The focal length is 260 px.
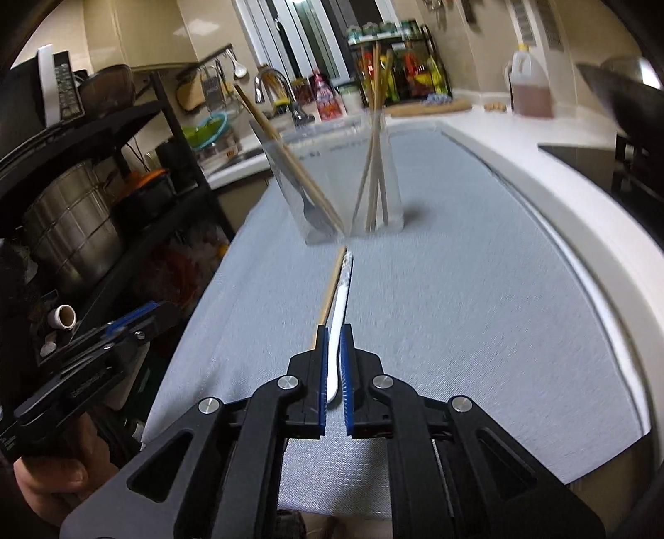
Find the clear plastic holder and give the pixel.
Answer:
(332,182)

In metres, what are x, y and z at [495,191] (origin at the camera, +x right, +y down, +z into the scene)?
(0.247, -0.121, 0.313)

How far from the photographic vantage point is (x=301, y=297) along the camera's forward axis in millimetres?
277

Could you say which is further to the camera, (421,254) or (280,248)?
(280,248)

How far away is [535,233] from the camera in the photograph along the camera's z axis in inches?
8.96

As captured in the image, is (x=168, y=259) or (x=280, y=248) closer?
(x=280, y=248)

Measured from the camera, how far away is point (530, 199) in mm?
257

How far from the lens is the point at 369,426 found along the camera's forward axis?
0.209ft

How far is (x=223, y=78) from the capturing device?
3.223 ft

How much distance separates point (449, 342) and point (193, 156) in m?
0.92

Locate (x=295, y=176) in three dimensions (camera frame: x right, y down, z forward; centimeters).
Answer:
(-4.4, -11.5, 29.1)

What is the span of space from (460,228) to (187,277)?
797 millimetres

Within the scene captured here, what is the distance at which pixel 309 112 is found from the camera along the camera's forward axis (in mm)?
1111

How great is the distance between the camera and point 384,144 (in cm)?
25.2

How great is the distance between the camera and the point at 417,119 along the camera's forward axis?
63.7 centimetres

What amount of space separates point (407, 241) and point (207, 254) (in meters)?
0.86

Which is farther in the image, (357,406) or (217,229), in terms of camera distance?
(217,229)

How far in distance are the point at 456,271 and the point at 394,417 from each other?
0.682ft
